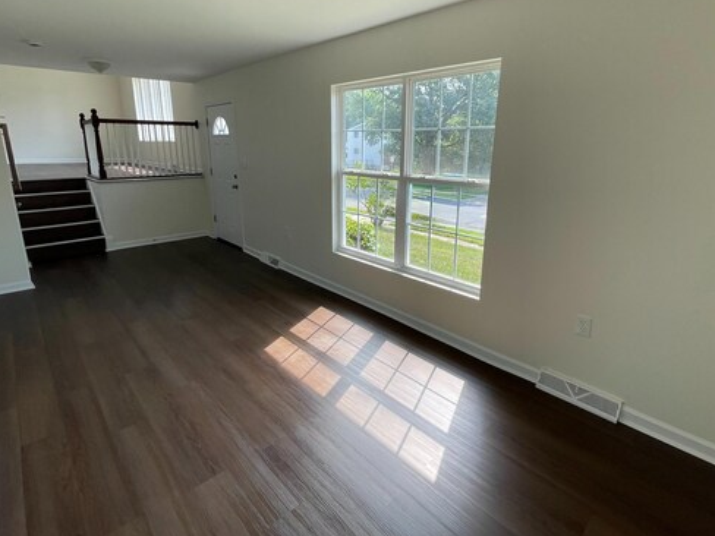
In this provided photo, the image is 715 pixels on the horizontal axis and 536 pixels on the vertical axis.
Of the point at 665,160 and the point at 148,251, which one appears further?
the point at 148,251

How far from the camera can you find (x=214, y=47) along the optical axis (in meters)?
3.21

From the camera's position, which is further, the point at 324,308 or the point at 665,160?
the point at 324,308

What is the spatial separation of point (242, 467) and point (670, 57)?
8.58ft

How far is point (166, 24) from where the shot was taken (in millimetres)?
2564

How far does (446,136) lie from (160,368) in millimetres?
2443

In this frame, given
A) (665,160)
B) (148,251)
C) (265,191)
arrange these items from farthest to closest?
(148,251)
(265,191)
(665,160)

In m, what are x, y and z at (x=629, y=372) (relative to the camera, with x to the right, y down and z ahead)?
(1.41, 0.53, 1.94)

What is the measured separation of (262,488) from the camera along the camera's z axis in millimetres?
1679

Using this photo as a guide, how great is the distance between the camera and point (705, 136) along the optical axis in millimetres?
1493

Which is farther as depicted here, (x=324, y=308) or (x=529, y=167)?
(x=324, y=308)

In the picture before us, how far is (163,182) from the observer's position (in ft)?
17.5

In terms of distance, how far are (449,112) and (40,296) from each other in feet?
13.4

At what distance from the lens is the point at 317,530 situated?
150 cm

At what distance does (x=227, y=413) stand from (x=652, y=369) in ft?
7.21

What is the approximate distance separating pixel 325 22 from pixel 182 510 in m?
2.90

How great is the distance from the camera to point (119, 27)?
2.63 meters

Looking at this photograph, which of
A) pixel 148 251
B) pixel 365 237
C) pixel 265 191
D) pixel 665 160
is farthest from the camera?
pixel 148 251

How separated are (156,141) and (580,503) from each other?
676cm

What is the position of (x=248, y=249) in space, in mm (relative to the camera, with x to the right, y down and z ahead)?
(-1440, -268, 4987)

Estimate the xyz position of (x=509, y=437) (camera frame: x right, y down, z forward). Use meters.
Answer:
(0.77, 0.84, 1.93)

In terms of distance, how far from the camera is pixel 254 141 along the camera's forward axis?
13.9 feet

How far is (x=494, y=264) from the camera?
2.36 meters
